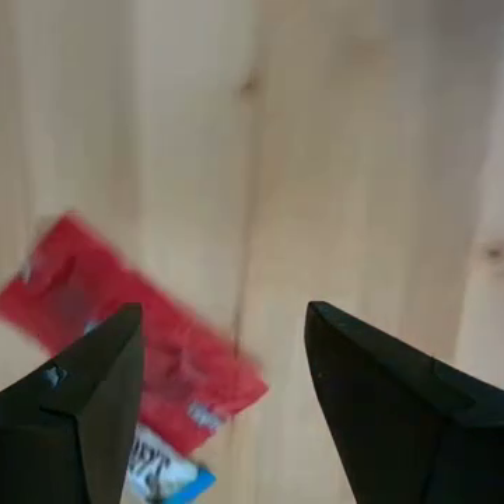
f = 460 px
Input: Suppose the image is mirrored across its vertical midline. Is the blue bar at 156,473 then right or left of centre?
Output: right
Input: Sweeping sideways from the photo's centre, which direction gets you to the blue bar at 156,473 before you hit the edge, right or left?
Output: left
